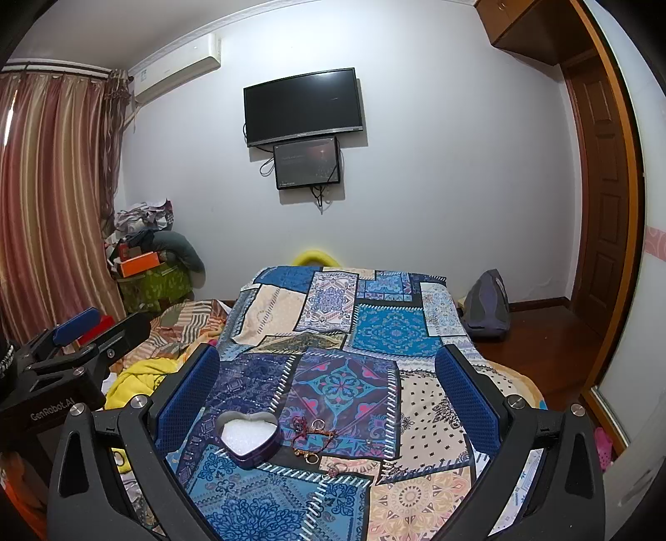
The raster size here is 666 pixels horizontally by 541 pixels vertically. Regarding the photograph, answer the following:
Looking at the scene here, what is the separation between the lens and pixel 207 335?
2.654ft

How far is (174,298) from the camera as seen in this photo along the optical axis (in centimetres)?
161.8

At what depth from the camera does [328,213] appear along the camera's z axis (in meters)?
1.578

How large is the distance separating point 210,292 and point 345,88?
1744 mm

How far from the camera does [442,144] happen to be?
4.321ft

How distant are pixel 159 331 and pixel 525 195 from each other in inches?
91.41

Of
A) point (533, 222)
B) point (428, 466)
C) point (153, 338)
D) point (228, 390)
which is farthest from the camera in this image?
point (533, 222)

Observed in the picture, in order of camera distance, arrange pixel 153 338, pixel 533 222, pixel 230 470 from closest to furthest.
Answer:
pixel 230 470 → pixel 153 338 → pixel 533 222

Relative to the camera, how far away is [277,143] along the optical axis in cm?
142.1

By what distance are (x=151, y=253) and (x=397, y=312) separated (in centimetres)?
151.3

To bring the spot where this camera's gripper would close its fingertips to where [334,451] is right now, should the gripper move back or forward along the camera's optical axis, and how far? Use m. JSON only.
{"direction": "forward", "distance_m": 0.184}

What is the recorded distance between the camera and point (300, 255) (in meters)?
1.696

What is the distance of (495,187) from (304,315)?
4.808 ft

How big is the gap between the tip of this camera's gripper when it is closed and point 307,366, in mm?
379

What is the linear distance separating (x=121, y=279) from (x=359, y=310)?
162.5cm

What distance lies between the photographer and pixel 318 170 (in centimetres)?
142.3

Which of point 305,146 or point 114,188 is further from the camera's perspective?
point 114,188

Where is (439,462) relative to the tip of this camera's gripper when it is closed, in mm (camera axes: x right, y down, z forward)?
(141, 195, 104)

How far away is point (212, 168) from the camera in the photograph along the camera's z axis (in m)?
1.582

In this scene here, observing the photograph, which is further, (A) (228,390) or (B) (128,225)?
(B) (128,225)

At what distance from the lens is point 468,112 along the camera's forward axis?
1.205 metres

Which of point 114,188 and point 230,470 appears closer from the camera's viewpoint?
point 230,470

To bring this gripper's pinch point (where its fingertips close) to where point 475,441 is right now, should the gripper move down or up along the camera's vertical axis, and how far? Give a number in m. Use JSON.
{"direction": "down", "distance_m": 0.025}

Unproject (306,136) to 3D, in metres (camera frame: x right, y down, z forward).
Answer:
(-0.111, -0.829, 1.372)

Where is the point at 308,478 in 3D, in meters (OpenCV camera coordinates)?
(-0.022, 0.272, 0.266)

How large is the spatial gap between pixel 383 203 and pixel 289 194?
587 millimetres

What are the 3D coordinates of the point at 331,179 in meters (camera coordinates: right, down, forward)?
(0.042, -0.558, 1.432)
